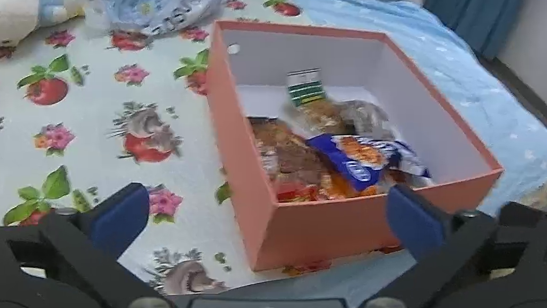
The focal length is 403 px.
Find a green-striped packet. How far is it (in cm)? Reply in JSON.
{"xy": [307, 86], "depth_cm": 65.4}
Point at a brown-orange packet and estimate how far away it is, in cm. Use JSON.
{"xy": [286, 145], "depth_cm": 49.7}
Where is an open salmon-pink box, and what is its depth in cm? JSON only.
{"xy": [323, 231], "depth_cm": 37.0}
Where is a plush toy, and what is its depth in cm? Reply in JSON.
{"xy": [18, 11], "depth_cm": 54.4}
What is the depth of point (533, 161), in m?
0.674
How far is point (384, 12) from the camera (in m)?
1.040
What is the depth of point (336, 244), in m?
0.396
